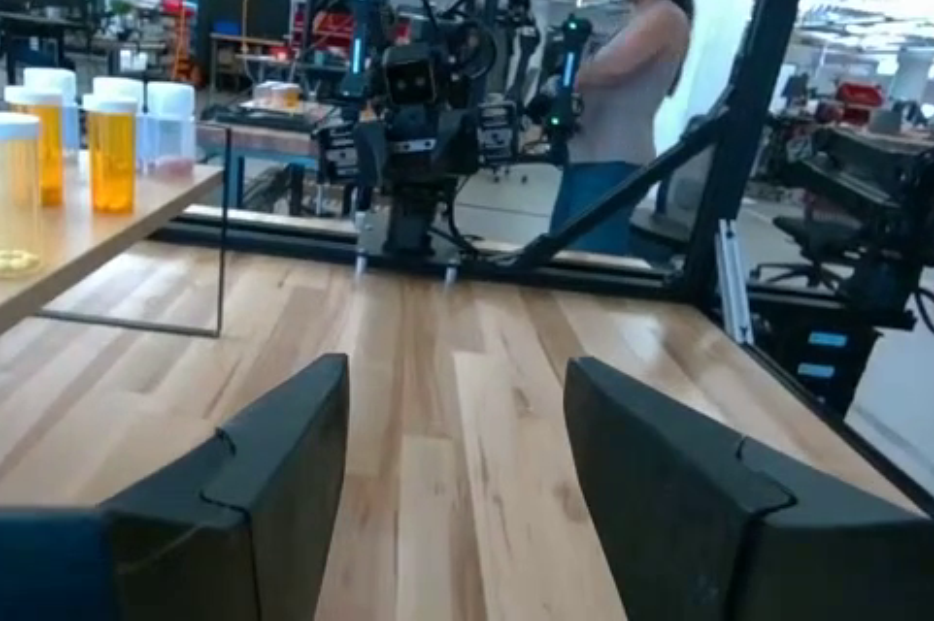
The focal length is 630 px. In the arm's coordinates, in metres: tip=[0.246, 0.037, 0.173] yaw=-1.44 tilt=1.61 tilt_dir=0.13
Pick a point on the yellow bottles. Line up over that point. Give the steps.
Yellow bottles: at (6, 196)
Going straight down, the gripper lands: below the image
Offset right in the image ≈ -0.165 m
Offset up in the image ≈ 0.138 m
Image right, in the arm's axes = (cos(yaw), sin(yaw)) = (cos(-1.44), sin(-1.44)) = (0.130, -0.991)
Image up, in the arm's axes = (-sin(yaw), cos(yaw)) = (0.991, 0.130)
Move = offset right · image right + offset up · image up = -0.165 · (0.130, -0.991) + 0.138 · (0.991, 0.130) = (0.115, 0.181) m
New position = tip + move = (0.246, 0.037) + (0.115, 0.181) = (0.361, 0.218) m
Distance to move = √(0.115² + 0.181²) = 0.214 m
Lined up to begin with (within 0.02 m)? 0.214 ≥ 0.02, so no
